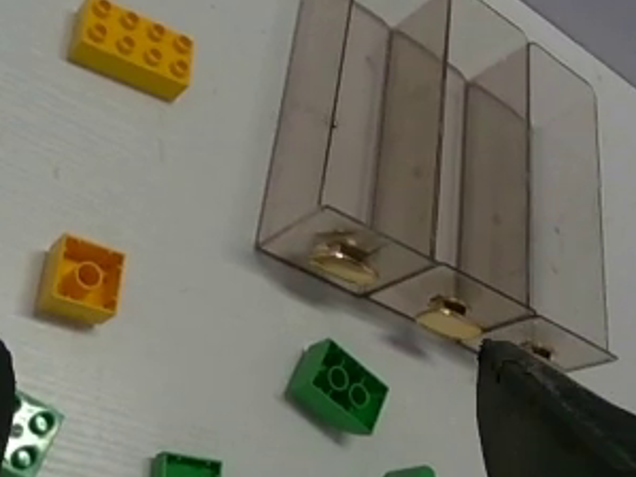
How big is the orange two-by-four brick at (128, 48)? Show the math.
Physical size ≈ 6.6 cm
Endpoints: (74, 24), (190, 76)
Size in the image = √((190 − 74)² + (76 − 24)²) = 127 px
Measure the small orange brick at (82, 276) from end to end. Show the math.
Physical size ≈ 3.8 cm
Endpoints: (72, 323), (90, 242)
Size in the image = √((90 − 72)² + (323 − 242)²) = 83 px
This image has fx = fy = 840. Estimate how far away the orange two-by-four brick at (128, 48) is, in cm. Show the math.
Distance from the camera = focal length × physical size ÷ size in the image = 840 × 6.6 ÷ 127 = 43.7 cm
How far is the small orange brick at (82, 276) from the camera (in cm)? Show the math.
Distance from the camera = focal length × physical size ÷ size in the image = 840 × 3.8 ÷ 83 = 38.5 cm
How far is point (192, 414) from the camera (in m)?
0.41
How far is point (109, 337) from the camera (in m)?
0.40
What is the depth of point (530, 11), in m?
0.74
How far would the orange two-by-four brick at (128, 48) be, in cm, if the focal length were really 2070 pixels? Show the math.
Distance from the camera = focal length × physical size ÷ size in the image = 2070 × 6.6 ÷ 127 = 107.6 cm
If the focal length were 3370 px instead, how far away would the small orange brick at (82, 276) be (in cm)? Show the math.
Distance from the camera = focal length × physical size ÷ size in the image = 3370 × 3.8 ÷ 83 = 154.3 cm
